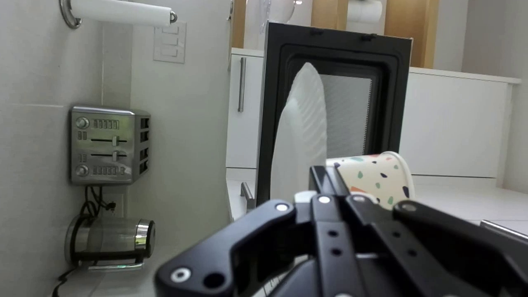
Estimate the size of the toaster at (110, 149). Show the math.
True span: about 24.2 cm
Endpoints: (110, 107), (110, 184)
Span in pixels = 184 - 107 = 77 px
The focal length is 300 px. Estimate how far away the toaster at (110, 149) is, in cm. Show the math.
Depth = focal length * true span / span in pixels = 300 * 24.2 / 77 = 94.3 cm
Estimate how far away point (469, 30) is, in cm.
137.6
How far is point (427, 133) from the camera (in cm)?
111.2
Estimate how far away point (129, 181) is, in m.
0.971
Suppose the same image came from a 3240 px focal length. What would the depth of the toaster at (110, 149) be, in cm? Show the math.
Depth = focal length * true span / span in pixels = 3240 * 24.2 / 77 = 1018.3 cm
